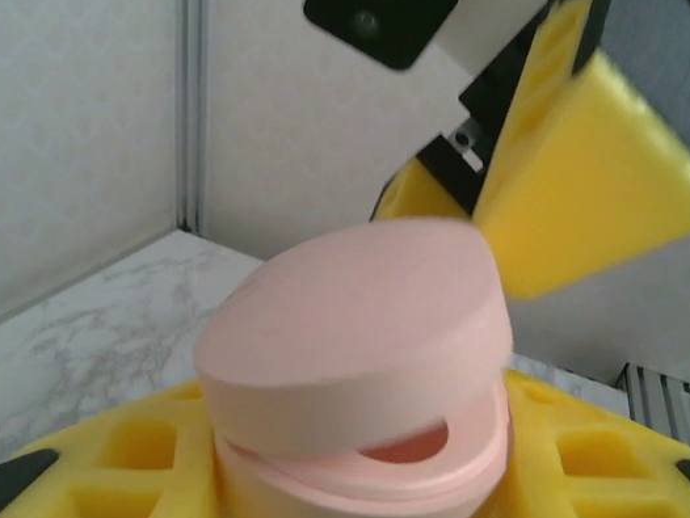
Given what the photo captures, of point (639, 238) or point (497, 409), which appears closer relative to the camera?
point (497, 409)

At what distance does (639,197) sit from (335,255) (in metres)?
0.050

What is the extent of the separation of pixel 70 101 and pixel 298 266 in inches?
26.14

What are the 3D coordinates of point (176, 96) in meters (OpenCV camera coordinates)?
(-0.258, -0.250, 0.783)

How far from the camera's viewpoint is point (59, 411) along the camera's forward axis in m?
0.502

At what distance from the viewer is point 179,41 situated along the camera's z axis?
2.438ft

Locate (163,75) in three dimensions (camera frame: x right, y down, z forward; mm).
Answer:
(-266, -269, 746)

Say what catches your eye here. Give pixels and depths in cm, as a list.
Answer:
- case (350, 323): 5.4 cm

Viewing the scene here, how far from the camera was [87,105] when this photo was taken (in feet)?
2.104

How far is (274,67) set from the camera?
740mm

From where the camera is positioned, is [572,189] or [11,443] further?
[11,443]

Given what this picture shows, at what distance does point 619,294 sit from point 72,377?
0.669 m

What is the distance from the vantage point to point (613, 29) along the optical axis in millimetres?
81

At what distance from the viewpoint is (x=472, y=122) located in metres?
0.179

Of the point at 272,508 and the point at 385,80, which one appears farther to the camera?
the point at 385,80

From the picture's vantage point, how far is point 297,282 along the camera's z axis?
0.066m

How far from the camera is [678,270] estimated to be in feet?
2.067

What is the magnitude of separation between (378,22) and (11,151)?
0.564m
